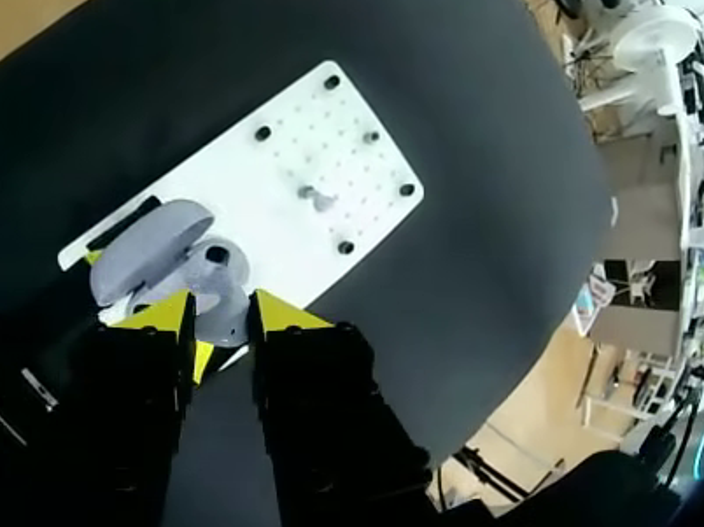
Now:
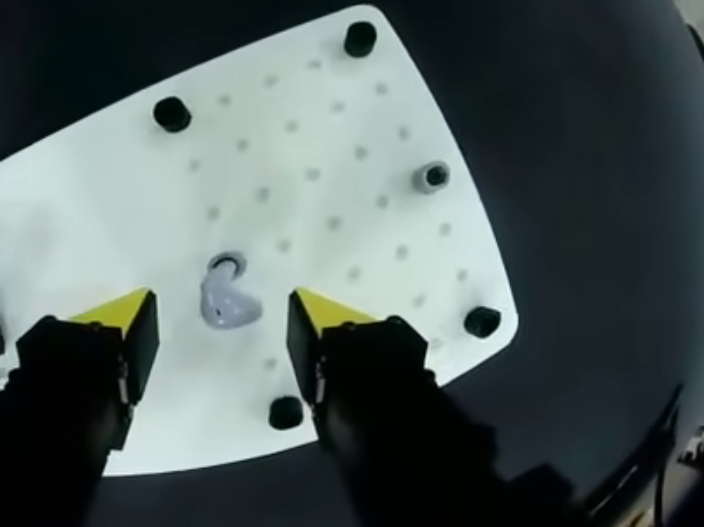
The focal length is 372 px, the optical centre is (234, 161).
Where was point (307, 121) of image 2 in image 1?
[319, 125]
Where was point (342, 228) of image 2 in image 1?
[344, 167]
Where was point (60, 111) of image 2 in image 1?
[185, 143]
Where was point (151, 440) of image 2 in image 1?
[293, 295]
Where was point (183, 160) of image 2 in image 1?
[271, 154]
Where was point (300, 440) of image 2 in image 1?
[355, 265]
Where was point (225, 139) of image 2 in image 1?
[287, 140]
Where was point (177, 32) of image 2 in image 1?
[241, 88]
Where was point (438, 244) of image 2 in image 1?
[382, 165]
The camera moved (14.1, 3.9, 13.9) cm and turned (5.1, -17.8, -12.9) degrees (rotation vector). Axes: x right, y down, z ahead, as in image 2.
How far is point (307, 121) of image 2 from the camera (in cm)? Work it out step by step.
Same point in image 1: (319, 125)
Lens distortion: small
Corrected for the turn = (319, 125) rotated by (-5.1, 17.8, 12.9) degrees = (456, 192)
Disparity in x = 456 - 307 = 149 px
Pixels from centre = 456 - 234 = 222 px
Depth = (focal length · move right - pixels from centre · move ahead) / disparity = (372 · 14.1 - 222 · 13.9) / 149 = (5245.2 - 3085.8) / 149 = 2159.4 / 149 = 14.5 cm
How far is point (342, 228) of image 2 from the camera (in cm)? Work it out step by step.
Same point in image 1: (344, 167)
Lens distortion: small
Corrected for the turn = (344, 167) rotated by (-5.1, 17.8, 12.9) degrees = (479, 247)
Disparity in x = 479 - 342 = 137 px
Pixels from centre = 479 - 234 = 245 px
Depth = (focal length · move right - pixels from centre · move ahead) / disparity = (372 · 14.1 - 245 · 13.9) / 137 = (5245.2 - 3405.5) / 137 = 1839.7 / 137 = 13.4 cm
